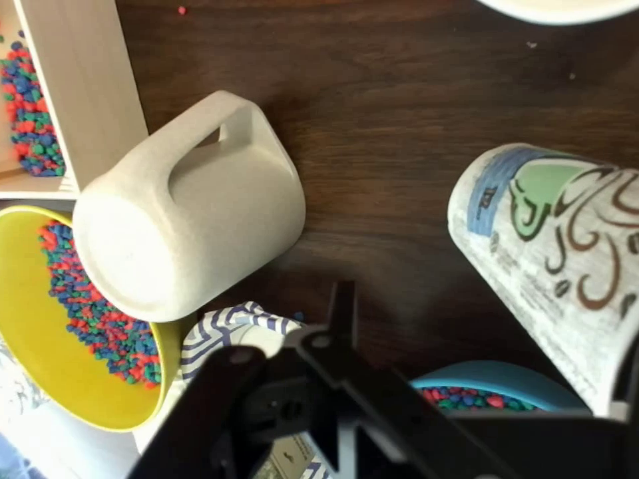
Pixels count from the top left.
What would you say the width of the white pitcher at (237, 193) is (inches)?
I'd say 3.3 inches.
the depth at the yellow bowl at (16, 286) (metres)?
Somewhere near 0.383 metres.
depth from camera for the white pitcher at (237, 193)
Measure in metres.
It's roughly 0.258 metres from the lens.
